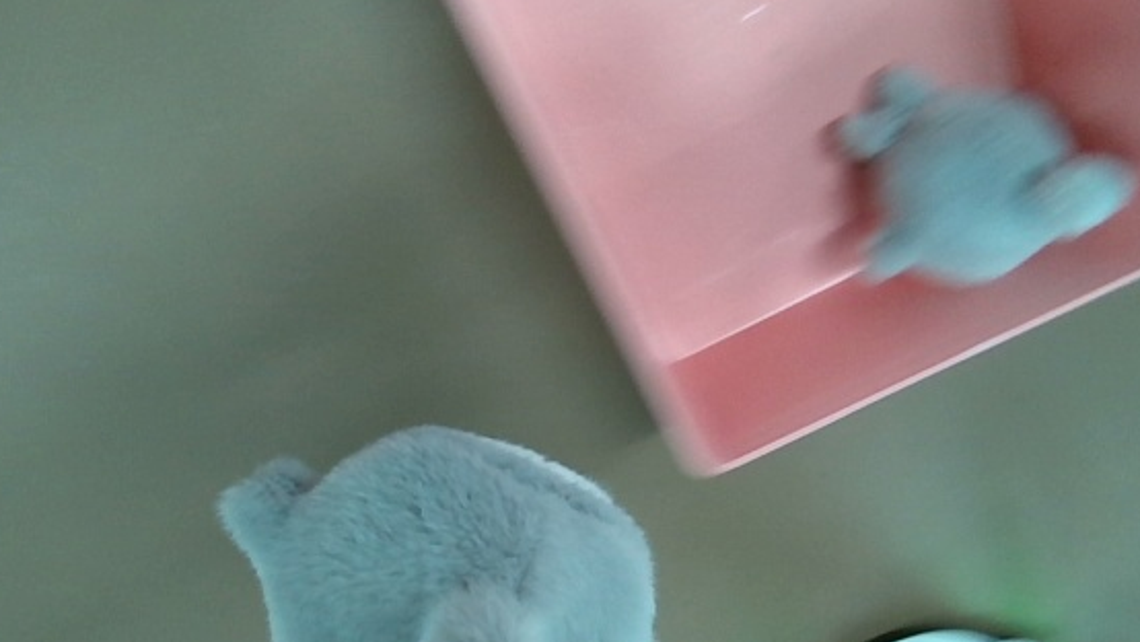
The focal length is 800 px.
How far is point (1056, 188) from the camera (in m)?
0.334
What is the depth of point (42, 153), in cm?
37.7
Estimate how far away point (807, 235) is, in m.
0.432
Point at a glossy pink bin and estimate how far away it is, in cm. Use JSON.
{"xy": [673, 60], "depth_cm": 38.3}
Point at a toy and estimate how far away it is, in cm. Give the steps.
Location: (984, 184)
Endpoints: (978, 282), (992, 93)
Size in the image = √((992 - 978)² + (282 - 93)²) = 190 px
Actual size ≈ 8.6 cm
Distance from the camera = focal length × actual size / size in the image = 800 × 8.6 / 190 = 36.2 cm
